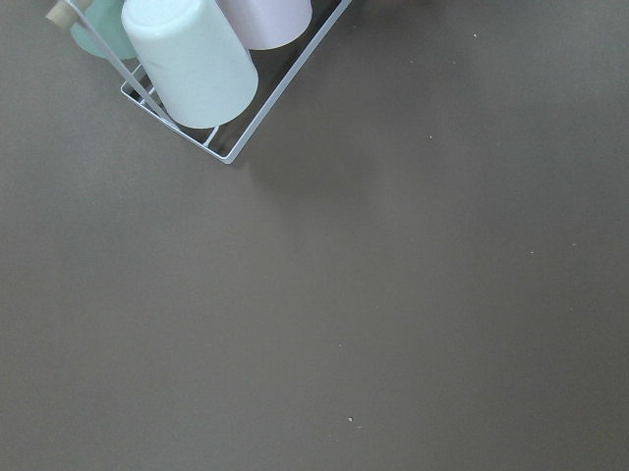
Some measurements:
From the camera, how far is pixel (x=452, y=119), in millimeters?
About 419 millimeters.
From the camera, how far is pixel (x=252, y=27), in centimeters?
It's about 33.6 centimeters away.
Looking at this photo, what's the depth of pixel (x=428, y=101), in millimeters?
Approximately 425 millimeters.
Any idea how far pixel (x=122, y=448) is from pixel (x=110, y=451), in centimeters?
The distance is about 1.1 centimeters.
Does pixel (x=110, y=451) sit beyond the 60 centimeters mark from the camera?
no
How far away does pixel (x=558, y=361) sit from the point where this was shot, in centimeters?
Maybe 37.2 centimeters.
